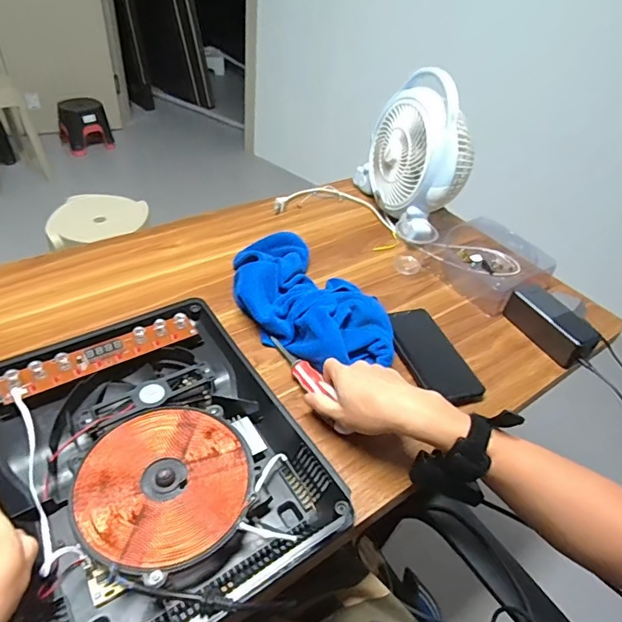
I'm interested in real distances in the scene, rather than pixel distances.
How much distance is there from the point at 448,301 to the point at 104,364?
1.689 feet

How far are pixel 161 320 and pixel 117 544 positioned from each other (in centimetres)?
25.4

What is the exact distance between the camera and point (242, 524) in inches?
16.07

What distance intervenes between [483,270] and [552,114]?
1.551 feet

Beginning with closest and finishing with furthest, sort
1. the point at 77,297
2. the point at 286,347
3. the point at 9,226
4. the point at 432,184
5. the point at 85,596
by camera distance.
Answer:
the point at 85,596, the point at 286,347, the point at 77,297, the point at 432,184, the point at 9,226

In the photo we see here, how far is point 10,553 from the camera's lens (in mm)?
341

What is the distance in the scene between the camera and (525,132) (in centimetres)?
110.6

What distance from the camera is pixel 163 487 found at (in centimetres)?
42.1

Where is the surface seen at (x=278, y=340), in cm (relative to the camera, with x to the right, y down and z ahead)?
(-4.4, 4.0, 62.9)

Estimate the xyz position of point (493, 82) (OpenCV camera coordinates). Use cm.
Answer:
(43.3, -54.3, 111.0)

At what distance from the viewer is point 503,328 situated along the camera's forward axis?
721 millimetres

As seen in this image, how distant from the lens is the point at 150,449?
44.7 cm

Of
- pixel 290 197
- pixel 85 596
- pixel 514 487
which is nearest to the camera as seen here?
pixel 85 596

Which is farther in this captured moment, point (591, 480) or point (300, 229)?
point (300, 229)

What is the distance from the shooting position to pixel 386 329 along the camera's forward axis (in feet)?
2.05

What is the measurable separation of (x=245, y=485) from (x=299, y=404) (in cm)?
14.5

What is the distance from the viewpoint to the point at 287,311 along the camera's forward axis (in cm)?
63.9

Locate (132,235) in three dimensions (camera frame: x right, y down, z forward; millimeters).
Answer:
(-313, -132, 822)

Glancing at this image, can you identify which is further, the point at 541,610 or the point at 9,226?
the point at 9,226

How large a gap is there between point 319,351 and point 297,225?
0.35m

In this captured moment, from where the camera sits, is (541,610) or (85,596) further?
(541,610)

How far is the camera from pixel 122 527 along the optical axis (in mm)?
392

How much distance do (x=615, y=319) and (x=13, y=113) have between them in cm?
273.2
